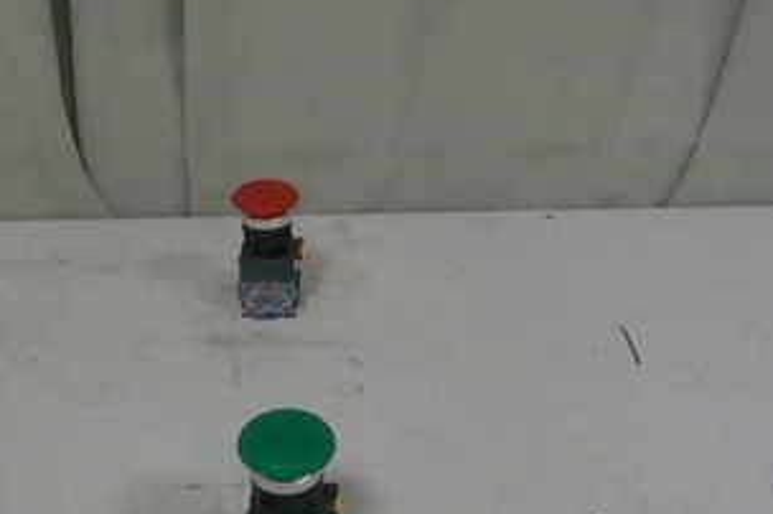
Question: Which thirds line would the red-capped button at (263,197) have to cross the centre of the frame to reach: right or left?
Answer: right

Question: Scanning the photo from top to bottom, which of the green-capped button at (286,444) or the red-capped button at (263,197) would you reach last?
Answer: the green-capped button

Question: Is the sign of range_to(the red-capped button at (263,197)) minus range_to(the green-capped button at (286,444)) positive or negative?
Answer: positive

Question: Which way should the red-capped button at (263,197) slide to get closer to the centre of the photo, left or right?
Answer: right

